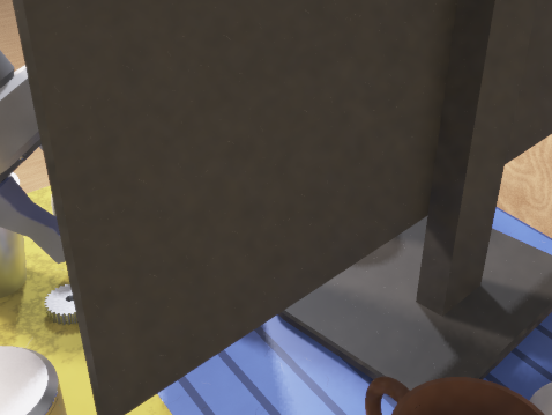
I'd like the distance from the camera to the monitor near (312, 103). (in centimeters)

It's about 37.5 centimetres away.

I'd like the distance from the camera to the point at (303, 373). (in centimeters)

It's about 50.9 centimetres away.

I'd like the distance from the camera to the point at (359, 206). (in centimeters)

It's about 44.8 centimetres away.

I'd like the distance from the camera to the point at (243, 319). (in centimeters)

It's about 40.5 centimetres away.

